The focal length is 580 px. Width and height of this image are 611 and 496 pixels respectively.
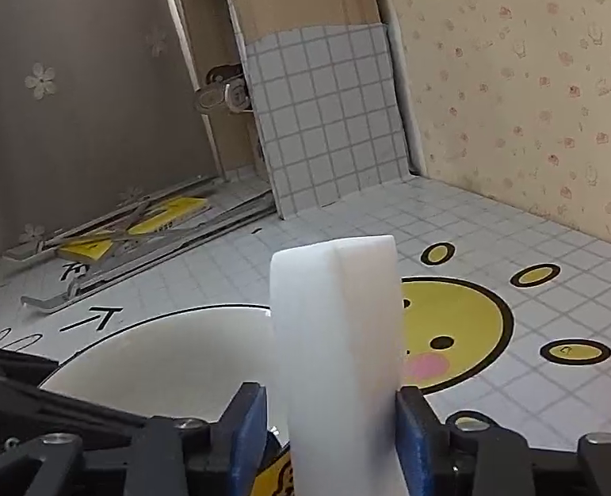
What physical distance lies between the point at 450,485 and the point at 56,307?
16.77 inches

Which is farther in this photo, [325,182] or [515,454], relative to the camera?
[325,182]

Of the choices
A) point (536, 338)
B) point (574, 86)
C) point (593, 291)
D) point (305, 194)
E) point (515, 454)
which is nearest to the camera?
point (515, 454)

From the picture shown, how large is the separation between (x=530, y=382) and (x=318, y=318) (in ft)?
0.561

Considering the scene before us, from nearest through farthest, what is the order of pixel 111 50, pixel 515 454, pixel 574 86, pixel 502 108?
pixel 515 454
pixel 574 86
pixel 502 108
pixel 111 50

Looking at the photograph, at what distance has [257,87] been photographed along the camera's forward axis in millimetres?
489

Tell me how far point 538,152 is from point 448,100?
0.107m

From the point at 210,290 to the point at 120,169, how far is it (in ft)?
1.033

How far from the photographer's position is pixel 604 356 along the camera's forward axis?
25.0 cm

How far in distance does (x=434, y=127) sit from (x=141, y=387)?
1.217 feet

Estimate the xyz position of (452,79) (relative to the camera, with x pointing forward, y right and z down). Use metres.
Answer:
(0.451, 0.117, -0.135)

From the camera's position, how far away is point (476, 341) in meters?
0.288

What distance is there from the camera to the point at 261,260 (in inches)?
17.67

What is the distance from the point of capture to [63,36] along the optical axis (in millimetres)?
580

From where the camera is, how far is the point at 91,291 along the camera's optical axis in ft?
1.523

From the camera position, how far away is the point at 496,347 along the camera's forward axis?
280 millimetres

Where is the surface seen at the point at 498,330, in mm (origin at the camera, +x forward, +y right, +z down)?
(294, 100, 43)

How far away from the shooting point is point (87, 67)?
608 millimetres

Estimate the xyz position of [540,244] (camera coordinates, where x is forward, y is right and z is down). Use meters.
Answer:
(0.372, 0.155, -0.003)

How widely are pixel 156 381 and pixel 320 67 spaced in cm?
35.1

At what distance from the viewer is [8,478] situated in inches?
2.87

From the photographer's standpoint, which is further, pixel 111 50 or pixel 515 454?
pixel 111 50

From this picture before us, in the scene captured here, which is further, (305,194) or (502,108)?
(305,194)
